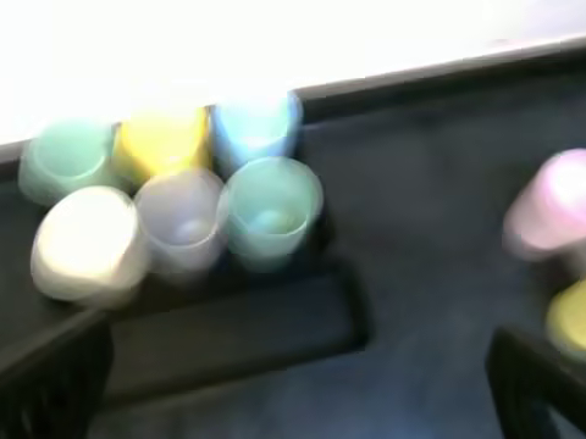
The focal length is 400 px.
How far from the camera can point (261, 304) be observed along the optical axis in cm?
37.3

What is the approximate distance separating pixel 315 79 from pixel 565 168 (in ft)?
0.815

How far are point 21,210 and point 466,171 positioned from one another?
1.601 ft

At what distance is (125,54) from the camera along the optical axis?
1.070 ft

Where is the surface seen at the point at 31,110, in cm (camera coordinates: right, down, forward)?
(-24.1, -10.0, 35.2)

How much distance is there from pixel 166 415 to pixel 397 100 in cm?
41.3

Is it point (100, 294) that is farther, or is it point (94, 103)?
point (94, 103)

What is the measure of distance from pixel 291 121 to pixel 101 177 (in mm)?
176

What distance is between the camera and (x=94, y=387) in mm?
90

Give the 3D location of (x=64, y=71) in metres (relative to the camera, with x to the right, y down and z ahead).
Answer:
(-0.194, -0.125, 0.325)

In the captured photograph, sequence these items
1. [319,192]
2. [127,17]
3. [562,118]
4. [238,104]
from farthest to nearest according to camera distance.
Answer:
[562,118], [319,192], [238,104], [127,17]

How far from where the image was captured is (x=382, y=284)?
1.270 feet

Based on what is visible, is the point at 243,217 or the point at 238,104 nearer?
the point at 243,217

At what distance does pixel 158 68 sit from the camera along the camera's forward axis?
0.345 meters

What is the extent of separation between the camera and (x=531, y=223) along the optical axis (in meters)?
0.391

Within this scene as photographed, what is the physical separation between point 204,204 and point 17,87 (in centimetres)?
19.1

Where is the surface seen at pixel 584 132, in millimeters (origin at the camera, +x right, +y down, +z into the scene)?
(356, -107, 494)

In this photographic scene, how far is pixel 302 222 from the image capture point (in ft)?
1.089

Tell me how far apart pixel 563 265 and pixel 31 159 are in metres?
0.515

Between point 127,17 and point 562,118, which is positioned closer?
point 127,17

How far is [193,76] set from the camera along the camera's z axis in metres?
0.360

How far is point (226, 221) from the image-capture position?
0.316 meters

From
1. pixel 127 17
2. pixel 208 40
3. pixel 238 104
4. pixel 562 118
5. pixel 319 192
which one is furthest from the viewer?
pixel 562 118
